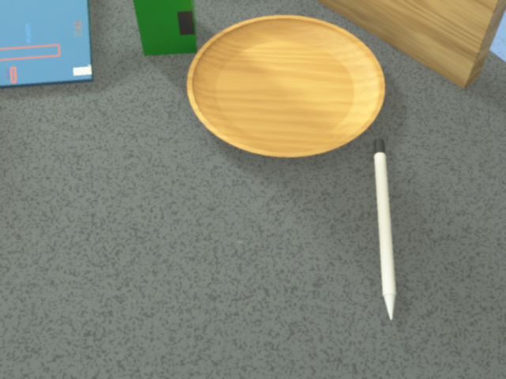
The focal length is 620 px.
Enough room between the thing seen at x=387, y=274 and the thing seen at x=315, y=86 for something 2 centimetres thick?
no
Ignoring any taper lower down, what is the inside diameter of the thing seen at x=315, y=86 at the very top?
approximately 16 centimetres
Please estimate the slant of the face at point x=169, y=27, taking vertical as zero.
approximately 0 deg
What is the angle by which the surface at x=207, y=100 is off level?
approximately 22 deg
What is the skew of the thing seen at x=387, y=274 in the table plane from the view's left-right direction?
approximately 86 deg
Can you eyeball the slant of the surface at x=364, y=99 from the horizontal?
approximately 21 deg
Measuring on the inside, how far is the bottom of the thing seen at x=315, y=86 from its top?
approximately 1 centimetre
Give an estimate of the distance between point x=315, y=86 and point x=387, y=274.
approximately 18 centimetres
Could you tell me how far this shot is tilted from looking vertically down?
approximately 35 deg
